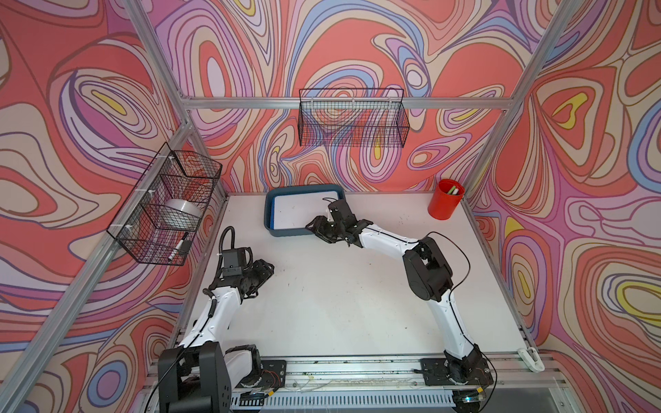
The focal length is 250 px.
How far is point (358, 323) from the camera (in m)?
0.849
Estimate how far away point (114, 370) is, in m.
0.641
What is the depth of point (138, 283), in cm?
72.9
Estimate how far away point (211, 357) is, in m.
0.408
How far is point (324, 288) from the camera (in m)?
0.919
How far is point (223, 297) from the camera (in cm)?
55.7
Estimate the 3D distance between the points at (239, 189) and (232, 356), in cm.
82.2
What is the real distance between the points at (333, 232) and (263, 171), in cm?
52.2
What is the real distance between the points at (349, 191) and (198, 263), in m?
0.752
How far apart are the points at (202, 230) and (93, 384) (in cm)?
60.1
